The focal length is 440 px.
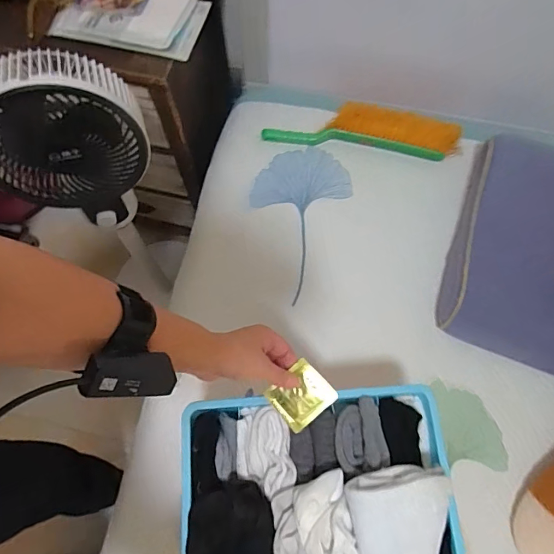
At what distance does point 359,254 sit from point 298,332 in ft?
0.622

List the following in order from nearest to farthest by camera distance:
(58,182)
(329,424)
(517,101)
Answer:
(329,424)
(58,182)
(517,101)

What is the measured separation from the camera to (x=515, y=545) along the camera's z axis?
640 mm

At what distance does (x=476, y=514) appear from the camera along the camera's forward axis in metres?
0.661

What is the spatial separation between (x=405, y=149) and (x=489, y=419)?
1.574 feet

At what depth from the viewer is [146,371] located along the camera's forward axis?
35.3 cm

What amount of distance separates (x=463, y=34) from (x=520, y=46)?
7.45 inches

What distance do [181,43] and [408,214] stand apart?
18.39 inches

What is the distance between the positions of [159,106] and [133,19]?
12.8cm

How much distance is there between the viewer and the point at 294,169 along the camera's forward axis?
815 millimetres

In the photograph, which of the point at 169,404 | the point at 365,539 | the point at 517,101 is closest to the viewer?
the point at 365,539

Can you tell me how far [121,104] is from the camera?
556 mm

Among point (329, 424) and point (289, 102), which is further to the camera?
point (289, 102)

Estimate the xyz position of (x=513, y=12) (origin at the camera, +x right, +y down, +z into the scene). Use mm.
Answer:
(532, -596, 982)

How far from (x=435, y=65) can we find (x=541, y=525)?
0.968 m

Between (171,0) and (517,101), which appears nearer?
(171,0)

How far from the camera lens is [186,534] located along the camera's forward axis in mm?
473

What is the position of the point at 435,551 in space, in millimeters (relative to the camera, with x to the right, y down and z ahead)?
(164, 284, 451)

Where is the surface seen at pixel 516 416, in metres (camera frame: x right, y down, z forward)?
(0.382, 0.223, 0.696)

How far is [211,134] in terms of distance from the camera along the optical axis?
921mm

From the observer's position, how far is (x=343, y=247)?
80.9 cm

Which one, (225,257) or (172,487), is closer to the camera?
(172,487)

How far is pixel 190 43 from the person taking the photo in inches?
25.73
